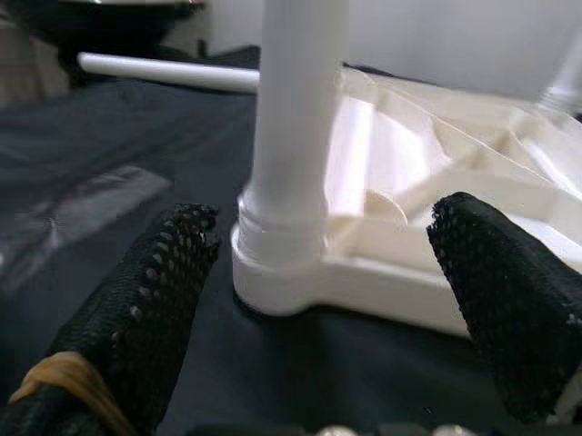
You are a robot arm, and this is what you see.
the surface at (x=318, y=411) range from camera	15.9 centimeters
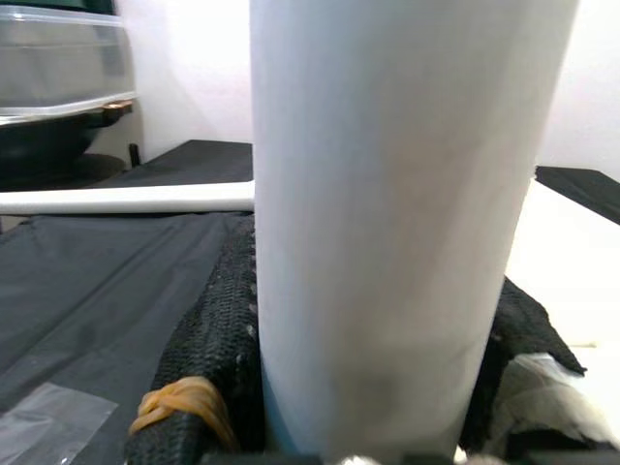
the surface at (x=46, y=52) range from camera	57.9 centimeters
